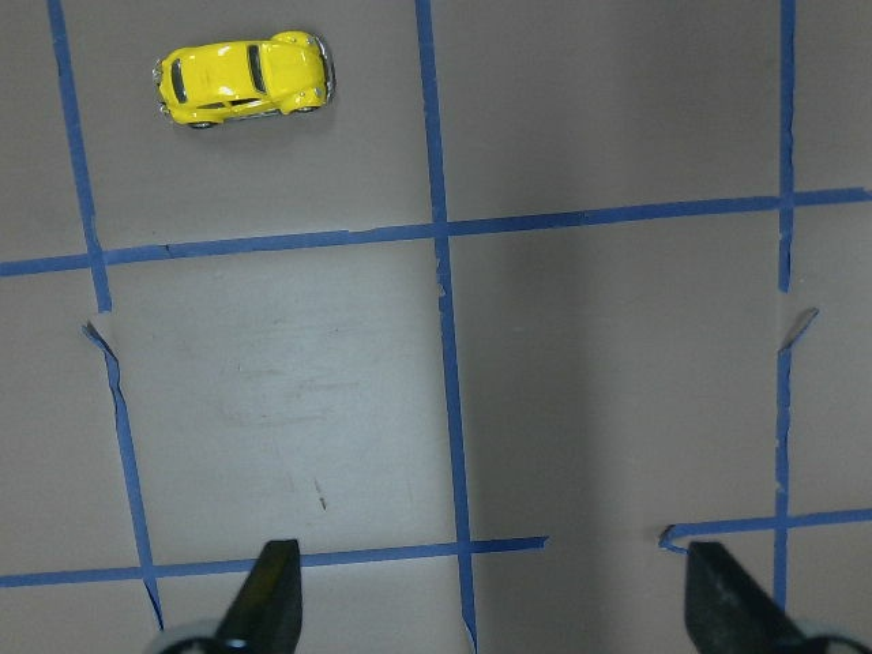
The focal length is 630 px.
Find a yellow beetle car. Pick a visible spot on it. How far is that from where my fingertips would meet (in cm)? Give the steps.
Where the fingertips would meet: at (488, 556), depth ≈ 16.0 cm
Yellow beetle car: at (213, 85), depth ≈ 39.3 cm
Forward = object depth - fingertip depth = 39.3 - 16.0 = 23.3 cm
Right of the fingertips ≈ -15.3 cm
Down from the fingertips ≈ -21.0 cm
Distance = √(forward² + right² + down²) = √(23.3² + (-15.3)² + (-21.0)²) = 34.9 cm
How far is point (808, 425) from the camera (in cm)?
46.8
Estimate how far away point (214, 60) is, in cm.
39.1
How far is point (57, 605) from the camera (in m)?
0.487
